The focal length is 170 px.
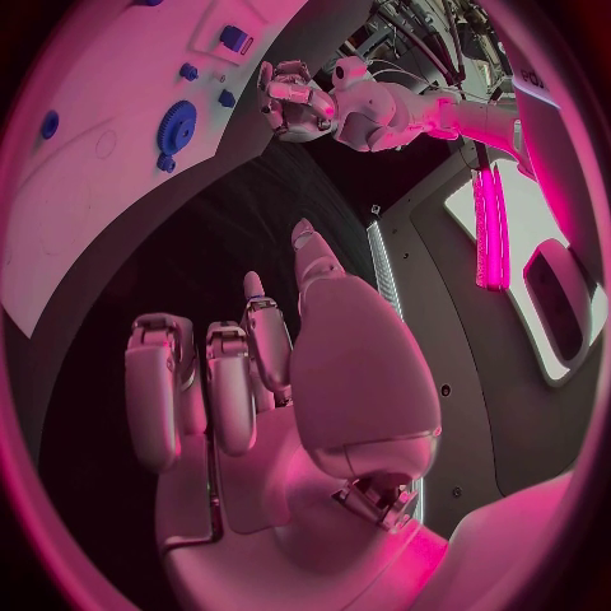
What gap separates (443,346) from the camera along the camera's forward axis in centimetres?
112.6

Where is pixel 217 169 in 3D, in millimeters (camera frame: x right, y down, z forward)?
(-222, -288, 371)

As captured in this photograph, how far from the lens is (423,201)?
1888 millimetres

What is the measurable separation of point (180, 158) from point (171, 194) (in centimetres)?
7.4

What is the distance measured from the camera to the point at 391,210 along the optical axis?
2295 millimetres

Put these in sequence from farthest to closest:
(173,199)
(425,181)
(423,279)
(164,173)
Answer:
(425,181) → (423,279) → (173,199) → (164,173)

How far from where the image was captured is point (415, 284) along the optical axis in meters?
1.553

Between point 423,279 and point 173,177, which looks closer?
point 173,177

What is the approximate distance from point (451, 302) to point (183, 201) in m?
1.870

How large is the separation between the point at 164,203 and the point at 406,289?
76.65 inches

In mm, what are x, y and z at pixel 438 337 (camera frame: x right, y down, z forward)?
(1188, 227, 1184)

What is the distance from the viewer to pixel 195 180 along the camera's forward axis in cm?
29.9

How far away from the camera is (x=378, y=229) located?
7.599 ft

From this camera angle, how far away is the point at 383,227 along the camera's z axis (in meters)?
2.281

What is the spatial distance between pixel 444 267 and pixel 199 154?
2.000m

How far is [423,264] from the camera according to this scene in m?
1.569

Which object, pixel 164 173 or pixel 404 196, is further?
pixel 404 196

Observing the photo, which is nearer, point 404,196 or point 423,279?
point 423,279

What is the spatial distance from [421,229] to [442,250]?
41.4 cm

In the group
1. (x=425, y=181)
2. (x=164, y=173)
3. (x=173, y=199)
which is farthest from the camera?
(x=425, y=181)

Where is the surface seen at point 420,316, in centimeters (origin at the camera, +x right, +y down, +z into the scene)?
(113.3, 8.5, 138.2)

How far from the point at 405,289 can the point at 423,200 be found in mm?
1254

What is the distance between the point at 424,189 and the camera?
1947mm
